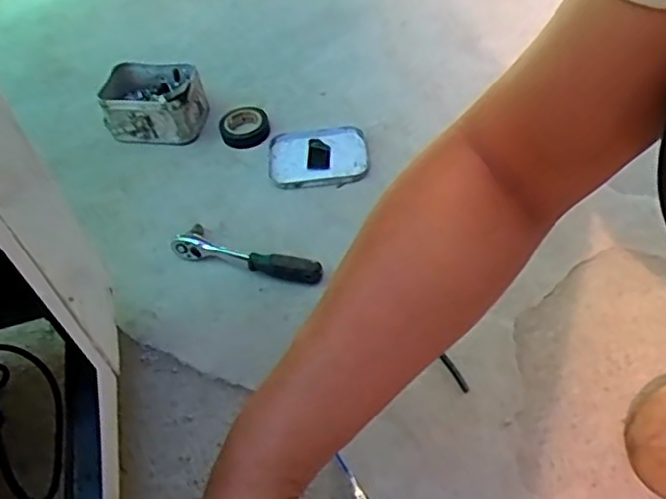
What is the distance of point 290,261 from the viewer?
0.599m

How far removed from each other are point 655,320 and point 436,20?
0.489 m

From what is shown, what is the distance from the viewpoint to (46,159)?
0.712m

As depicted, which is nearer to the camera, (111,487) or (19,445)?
(111,487)

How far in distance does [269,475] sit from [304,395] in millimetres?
38

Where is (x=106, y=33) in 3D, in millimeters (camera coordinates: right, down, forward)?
(-302, -288, 856)

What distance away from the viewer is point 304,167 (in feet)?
2.272

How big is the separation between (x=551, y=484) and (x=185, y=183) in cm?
45.9

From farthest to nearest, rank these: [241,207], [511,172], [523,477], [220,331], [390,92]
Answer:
[390,92] → [241,207] → [220,331] → [523,477] → [511,172]

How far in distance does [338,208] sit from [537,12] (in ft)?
1.389

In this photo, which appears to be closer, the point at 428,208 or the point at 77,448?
the point at 428,208

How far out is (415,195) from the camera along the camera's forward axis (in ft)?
1.070

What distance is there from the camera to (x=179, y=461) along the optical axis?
0.513 m

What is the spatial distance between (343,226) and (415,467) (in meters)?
0.256

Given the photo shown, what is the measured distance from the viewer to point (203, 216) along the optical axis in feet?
2.171

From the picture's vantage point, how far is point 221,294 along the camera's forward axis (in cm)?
60.8

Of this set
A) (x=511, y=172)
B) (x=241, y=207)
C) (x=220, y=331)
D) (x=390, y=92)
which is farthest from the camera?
(x=390, y=92)

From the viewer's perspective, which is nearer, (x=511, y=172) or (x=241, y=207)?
(x=511, y=172)

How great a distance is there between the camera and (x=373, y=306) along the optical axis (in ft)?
1.029

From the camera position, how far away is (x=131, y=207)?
0.689 meters

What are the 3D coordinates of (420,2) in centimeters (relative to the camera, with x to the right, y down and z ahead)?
(11.8, -33.3, 86.7)

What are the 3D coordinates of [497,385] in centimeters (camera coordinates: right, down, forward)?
(13.5, 11.1, 52.7)

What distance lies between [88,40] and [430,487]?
0.707 meters
